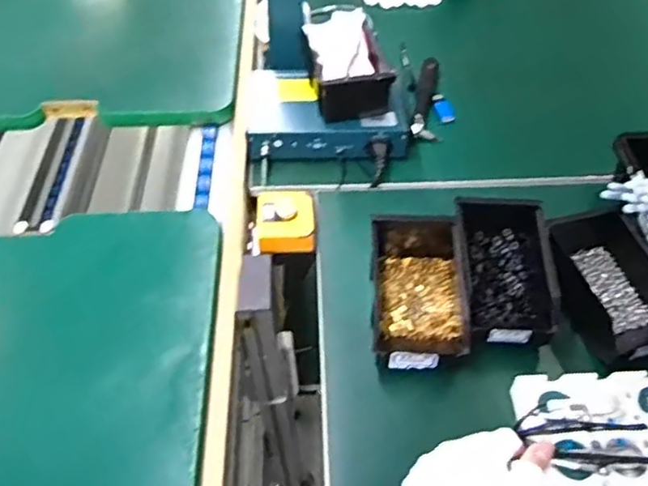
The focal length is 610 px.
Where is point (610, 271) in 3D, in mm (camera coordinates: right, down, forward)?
(360, 36, 764)

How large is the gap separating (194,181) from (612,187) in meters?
0.55

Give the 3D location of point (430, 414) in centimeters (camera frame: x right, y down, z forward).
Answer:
(11.8, 18.9, 67.5)

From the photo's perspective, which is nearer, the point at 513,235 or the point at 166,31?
the point at 513,235

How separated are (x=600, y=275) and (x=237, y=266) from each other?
45.1cm

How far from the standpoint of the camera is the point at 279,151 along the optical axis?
882 mm

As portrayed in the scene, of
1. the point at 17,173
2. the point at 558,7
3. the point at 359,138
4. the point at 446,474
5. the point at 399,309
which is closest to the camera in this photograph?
the point at 446,474

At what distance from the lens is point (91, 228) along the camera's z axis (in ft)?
2.54

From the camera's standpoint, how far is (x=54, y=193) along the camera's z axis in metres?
1.35

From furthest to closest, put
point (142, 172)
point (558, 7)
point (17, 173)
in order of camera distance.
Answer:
point (142, 172), point (17, 173), point (558, 7)

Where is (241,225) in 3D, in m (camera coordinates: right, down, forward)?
(-0.105, -0.022, 0.791)

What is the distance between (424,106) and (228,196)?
0.37m

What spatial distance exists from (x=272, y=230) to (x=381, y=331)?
7.47 inches

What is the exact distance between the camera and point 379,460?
648 millimetres

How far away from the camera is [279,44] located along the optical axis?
978 mm

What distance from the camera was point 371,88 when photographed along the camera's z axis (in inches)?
33.72

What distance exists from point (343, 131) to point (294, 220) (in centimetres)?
16.5

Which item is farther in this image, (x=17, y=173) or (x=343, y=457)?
(x=17, y=173)

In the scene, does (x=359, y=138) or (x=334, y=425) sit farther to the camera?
(x=359, y=138)

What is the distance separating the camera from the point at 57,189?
1.35 metres

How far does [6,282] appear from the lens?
753 mm

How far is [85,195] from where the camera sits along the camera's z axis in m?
1.39

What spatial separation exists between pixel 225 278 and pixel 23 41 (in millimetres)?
743
